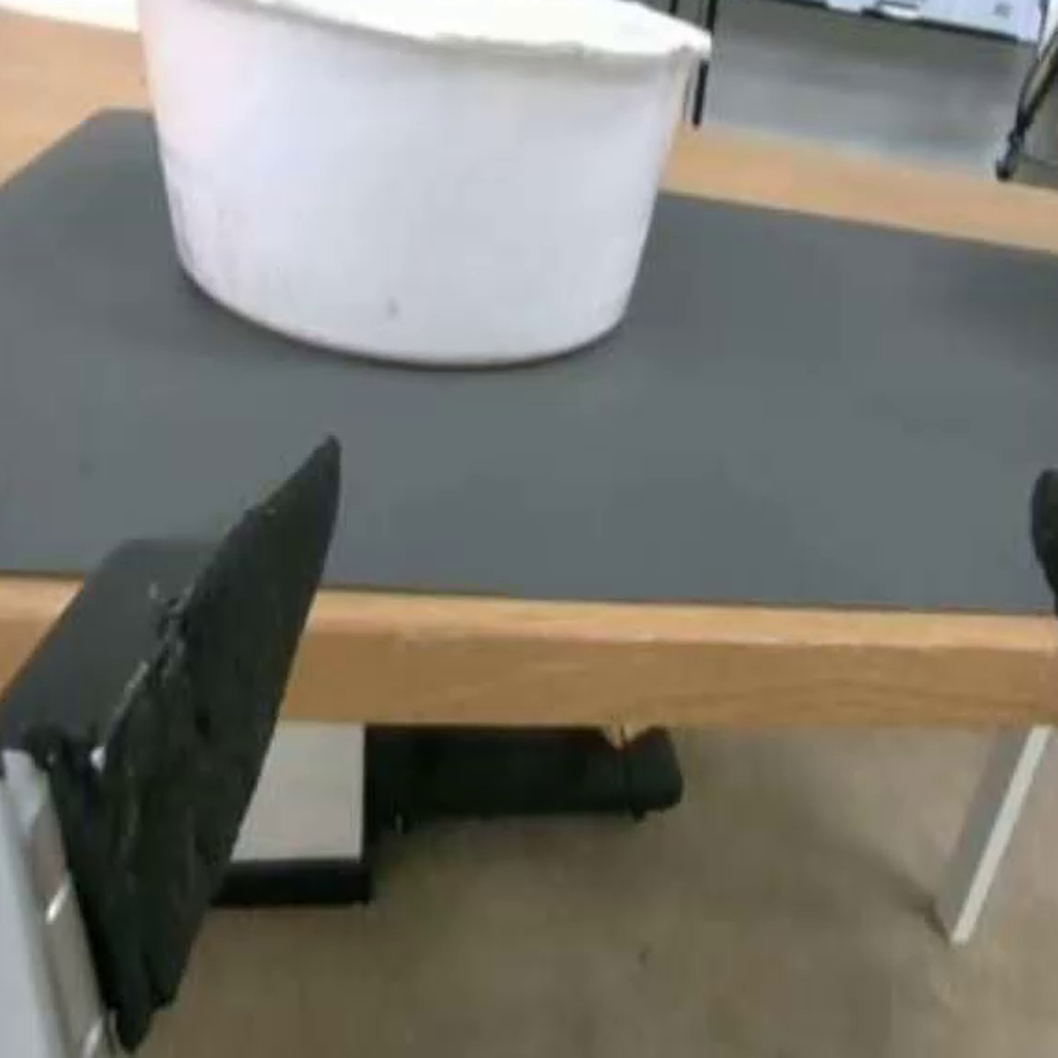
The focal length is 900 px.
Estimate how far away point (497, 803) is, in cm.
124.6
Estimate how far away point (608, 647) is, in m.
0.261
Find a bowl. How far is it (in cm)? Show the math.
Location: (410, 180)
Opposite edges: (146, 77), (653, 213)
Apparent span = √((653 − 146)² + (213 − 77)²) = 525 px
Real span ≈ 19.0 cm
Distance from the camera = focal length × real span ÷ apparent span = 900 × 19.0 ÷ 525 = 32.6 cm
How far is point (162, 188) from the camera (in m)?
0.445
